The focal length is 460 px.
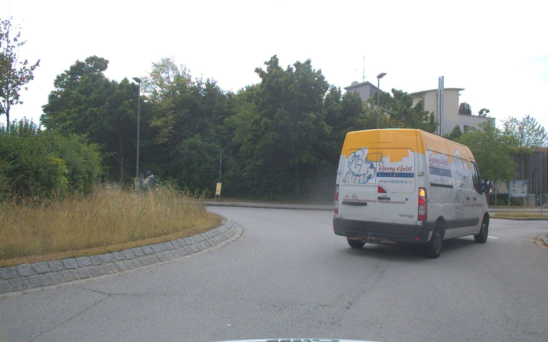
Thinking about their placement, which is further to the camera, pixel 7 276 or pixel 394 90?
pixel 394 90

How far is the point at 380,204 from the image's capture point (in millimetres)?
8844

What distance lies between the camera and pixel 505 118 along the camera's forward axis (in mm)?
59603

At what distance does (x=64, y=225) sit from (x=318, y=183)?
81.4ft

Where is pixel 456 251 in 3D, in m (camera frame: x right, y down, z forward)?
(3.93, 1.76, 10.19)

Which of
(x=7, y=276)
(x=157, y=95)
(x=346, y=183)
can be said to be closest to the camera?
(x=7, y=276)

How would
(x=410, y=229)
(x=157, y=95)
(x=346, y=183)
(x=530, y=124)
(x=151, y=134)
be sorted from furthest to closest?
(x=530, y=124) → (x=157, y=95) → (x=151, y=134) → (x=346, y=183) → (x=410, y=229)

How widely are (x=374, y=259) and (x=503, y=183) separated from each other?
1250 inches

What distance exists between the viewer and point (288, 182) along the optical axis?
105 ft

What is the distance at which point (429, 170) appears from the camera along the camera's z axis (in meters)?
8.87

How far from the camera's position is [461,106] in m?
55.1

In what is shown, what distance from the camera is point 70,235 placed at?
7425mm

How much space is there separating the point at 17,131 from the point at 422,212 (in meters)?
10.2

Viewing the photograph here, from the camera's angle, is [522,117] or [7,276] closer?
[7,276]

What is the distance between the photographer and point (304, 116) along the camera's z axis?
29.5 metres

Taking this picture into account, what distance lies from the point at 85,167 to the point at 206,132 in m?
23.2

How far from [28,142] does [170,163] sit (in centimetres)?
2440

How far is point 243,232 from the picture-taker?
1196 cm

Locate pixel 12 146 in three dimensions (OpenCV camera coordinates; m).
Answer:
(-6.03, -0.47, 10.45)

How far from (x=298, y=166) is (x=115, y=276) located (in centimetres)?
2454

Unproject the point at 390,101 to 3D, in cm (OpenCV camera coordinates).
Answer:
(777, -440, 3181)

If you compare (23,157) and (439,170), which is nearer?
(439,170)

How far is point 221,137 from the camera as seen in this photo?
116 ft
